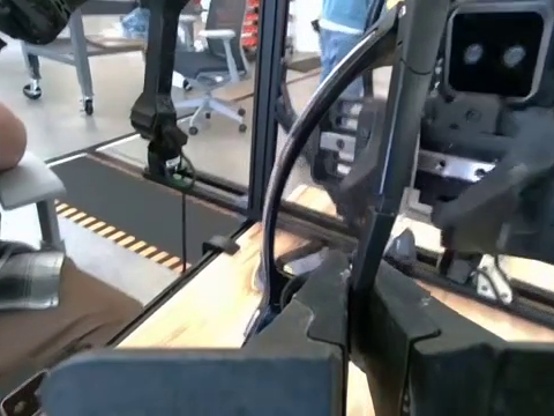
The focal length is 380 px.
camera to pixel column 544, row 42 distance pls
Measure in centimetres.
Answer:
15 cm.
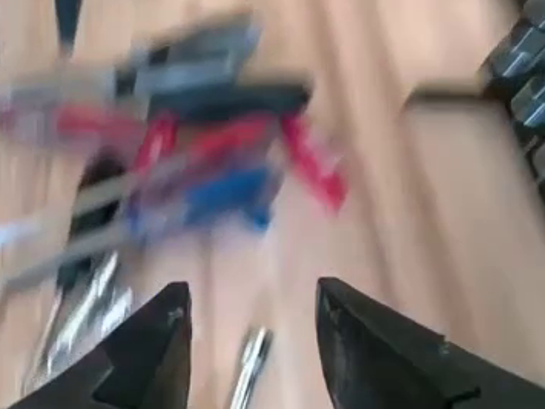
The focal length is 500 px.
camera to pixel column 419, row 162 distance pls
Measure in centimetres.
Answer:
40 cm.
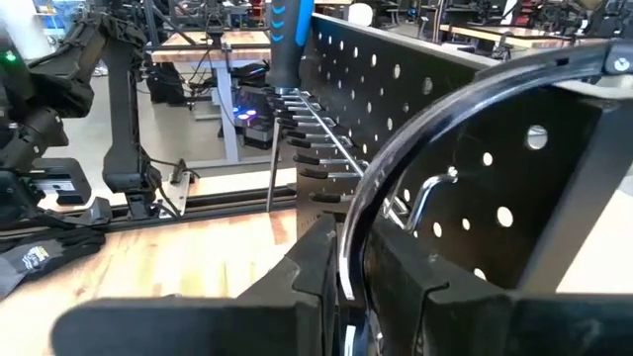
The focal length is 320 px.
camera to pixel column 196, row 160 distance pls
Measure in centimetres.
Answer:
248 cm.
